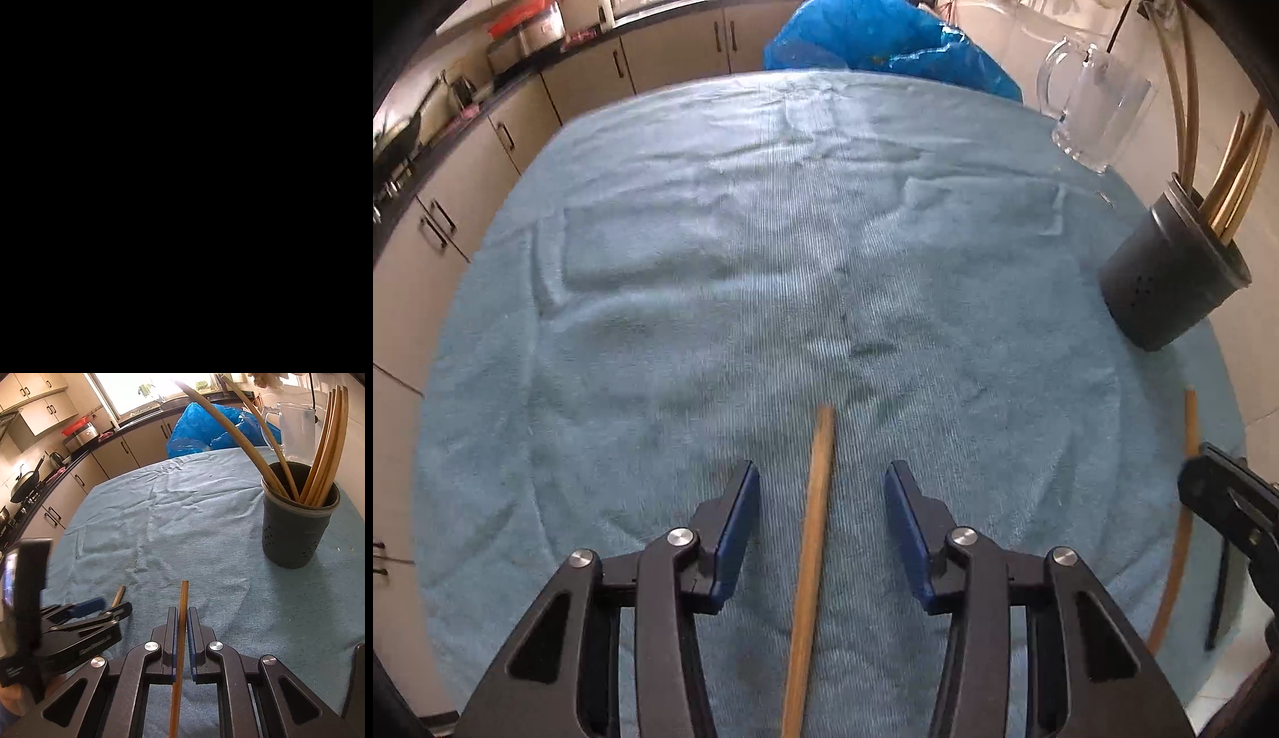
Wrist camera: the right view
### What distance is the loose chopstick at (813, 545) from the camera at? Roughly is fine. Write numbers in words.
eleven centimetres

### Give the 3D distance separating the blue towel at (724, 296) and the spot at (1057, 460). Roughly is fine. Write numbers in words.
seventeen centimetres

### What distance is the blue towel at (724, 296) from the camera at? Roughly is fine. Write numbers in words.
sixteen centimetres

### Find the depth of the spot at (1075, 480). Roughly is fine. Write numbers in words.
thirteen centimetres

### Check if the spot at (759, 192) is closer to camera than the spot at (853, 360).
no

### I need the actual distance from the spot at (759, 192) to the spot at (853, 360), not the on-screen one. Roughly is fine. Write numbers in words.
twelve centimetres

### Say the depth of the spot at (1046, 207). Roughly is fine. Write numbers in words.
twenty centimetres

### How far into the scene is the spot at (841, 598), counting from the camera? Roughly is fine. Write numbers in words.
eleven centimetres

